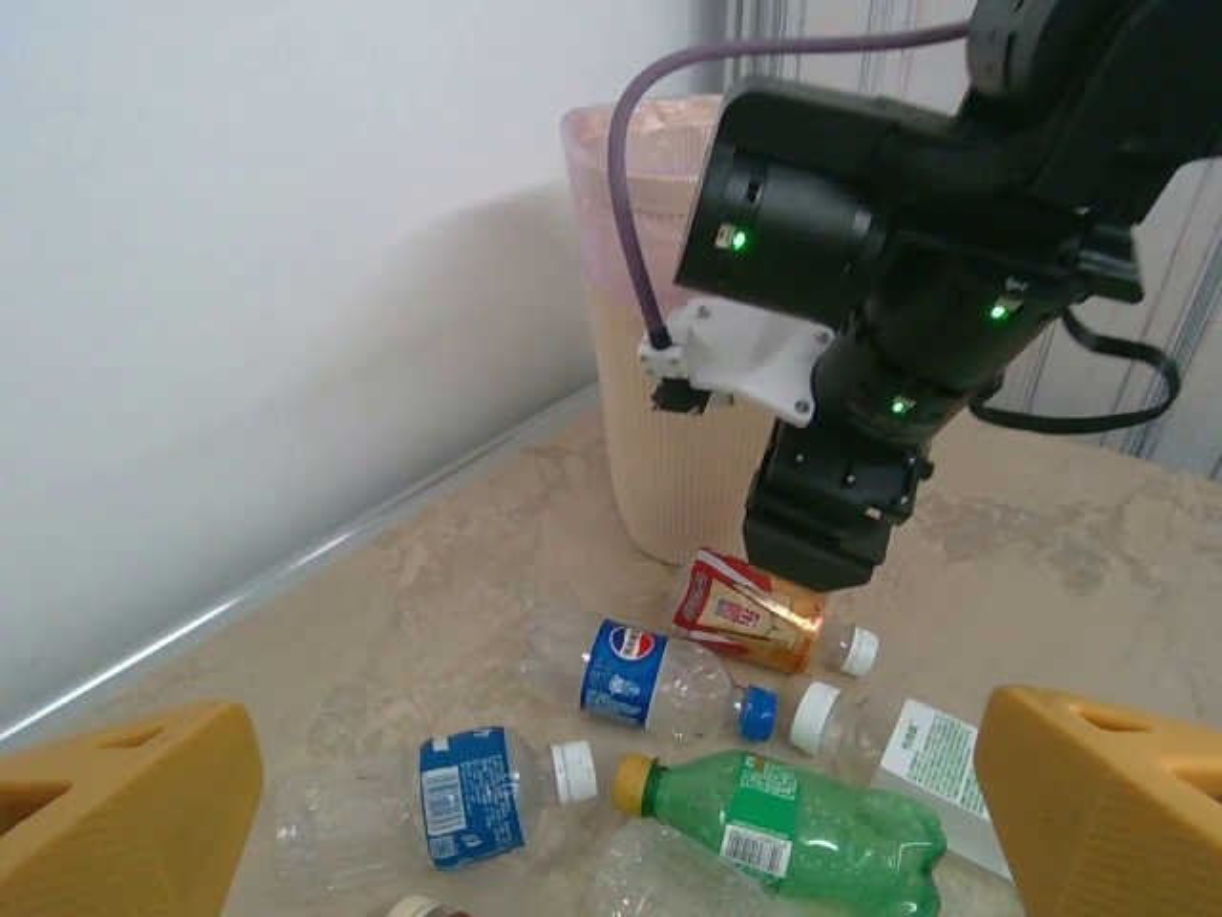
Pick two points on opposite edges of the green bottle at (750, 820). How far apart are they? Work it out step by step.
Actual span ≈ 15.5 cm
Opposite edges: (615, 782), (931, 871)
Apparent span = sqrt((931 - 615)^2 + (871 - 782)^2) = 328 px
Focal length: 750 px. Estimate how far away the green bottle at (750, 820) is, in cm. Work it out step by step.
Distance from the camera = focal length * actual span / apparent span = 750 * 15.5 / 328 = 35.4 cm
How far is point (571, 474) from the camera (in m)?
0.695
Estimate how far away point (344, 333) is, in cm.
65.6
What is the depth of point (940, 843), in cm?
34.7
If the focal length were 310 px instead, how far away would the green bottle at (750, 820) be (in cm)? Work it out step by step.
Distance from the camera = focal length * actual span / apparent span = 310 * 15.5 / 328 = 14.6 cm
